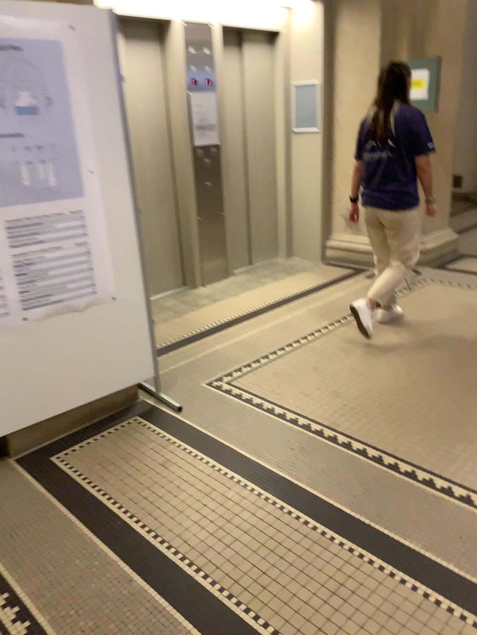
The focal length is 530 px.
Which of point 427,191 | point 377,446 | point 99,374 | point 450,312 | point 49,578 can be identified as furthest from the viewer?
point 450,312

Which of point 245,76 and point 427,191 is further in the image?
point 245,76

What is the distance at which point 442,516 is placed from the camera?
1995mm

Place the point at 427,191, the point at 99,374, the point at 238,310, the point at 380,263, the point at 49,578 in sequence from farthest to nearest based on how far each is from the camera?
the point at 238,310 > the point at 380,263 > the point at 427,191 > the point at 99,374 > the point at 49,578

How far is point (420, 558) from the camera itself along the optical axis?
1.82 metres

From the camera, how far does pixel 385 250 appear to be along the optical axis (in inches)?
144

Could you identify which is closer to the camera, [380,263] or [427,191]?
[427,191]

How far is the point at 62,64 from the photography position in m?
2.23

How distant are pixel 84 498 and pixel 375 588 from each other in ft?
3.92

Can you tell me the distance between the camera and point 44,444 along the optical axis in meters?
2.59

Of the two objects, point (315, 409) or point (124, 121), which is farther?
point (315, 409)

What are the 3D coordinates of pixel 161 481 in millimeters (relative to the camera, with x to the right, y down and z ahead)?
(-329, 740, 2293)

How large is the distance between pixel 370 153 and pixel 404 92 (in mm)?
411

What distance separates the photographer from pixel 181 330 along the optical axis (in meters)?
3.98

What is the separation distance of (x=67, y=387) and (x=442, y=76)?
3705mm

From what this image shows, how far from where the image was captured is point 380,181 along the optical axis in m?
3.33

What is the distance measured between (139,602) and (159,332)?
2376 millimetres

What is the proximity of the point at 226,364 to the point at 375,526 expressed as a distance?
62.2 inches

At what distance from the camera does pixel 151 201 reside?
4.58 metres

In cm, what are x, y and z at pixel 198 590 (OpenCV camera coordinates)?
(-13, 92, 175)

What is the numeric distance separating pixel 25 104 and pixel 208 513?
1818 millimetres

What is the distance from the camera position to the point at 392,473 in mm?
2268

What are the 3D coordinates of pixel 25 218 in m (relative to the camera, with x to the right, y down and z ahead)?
(-0.91, -0.40, 2.28)
